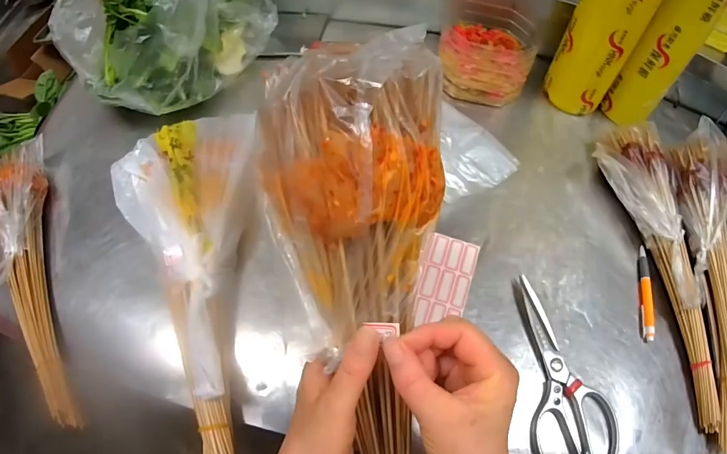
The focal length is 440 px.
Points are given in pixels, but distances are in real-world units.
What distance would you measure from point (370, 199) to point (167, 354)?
30.6cm

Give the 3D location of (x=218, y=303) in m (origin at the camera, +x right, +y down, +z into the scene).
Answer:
(-0.140, 0.070, 0.399)

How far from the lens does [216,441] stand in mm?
339

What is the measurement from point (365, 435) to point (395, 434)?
0.077 feet

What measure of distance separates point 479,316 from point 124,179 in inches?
16.79

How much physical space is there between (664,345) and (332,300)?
0.412 meters

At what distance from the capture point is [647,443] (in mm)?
357

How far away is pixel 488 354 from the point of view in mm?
249

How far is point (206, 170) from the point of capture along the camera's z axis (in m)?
0.456

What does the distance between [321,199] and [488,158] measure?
34.7 cm

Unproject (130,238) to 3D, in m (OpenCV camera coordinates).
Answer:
(-0.282, 0.007, 0.477)

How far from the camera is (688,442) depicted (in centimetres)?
35.1

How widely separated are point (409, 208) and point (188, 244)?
0.873 feet

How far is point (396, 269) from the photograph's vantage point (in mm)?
255

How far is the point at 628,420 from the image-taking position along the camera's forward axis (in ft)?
1.216

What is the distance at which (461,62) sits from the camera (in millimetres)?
538

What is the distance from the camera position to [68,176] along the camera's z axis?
525 millimetres

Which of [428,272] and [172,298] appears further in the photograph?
[428,272]

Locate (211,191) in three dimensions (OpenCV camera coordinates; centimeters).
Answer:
(-16.1, -4.0, 44.3)
